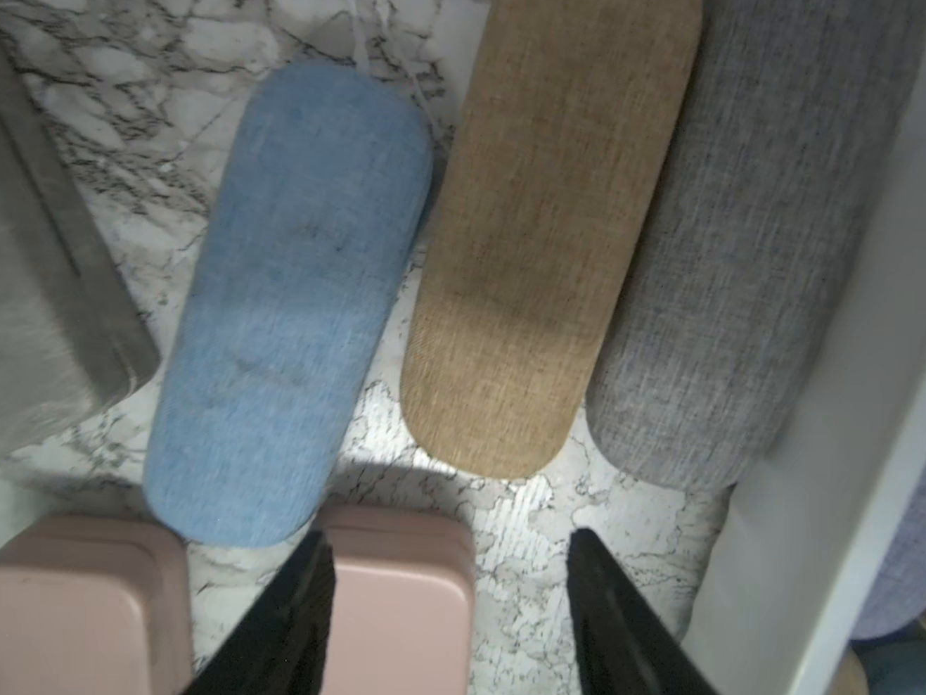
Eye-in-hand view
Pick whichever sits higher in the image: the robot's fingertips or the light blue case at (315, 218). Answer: the light blue case at (315, 218)
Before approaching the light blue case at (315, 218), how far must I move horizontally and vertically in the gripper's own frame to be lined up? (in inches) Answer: left by 1.7 inches, up by 1.7 inches
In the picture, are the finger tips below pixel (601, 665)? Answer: no
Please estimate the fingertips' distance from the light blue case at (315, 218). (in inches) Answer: approximately 3.8 inches
